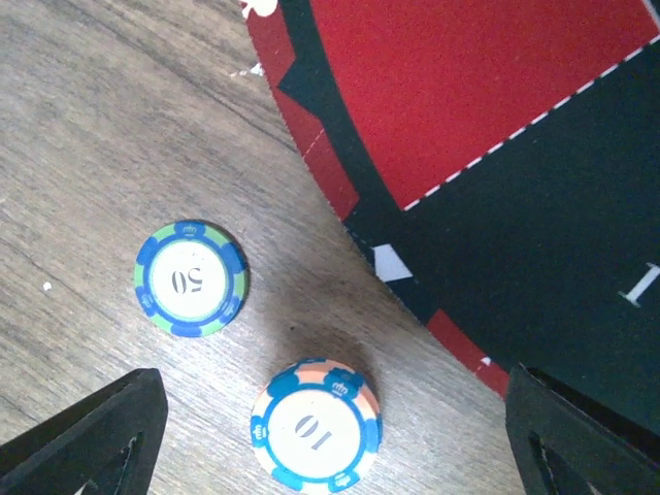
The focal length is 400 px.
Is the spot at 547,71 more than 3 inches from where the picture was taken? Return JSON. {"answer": true}
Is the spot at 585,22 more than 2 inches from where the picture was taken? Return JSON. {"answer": true}
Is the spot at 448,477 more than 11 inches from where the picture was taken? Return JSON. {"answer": false}
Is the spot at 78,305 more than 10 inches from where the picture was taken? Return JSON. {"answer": false}
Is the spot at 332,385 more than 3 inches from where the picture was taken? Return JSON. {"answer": true}
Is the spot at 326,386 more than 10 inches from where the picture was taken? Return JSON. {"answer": false}
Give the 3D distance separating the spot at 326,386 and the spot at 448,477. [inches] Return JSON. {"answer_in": 2}
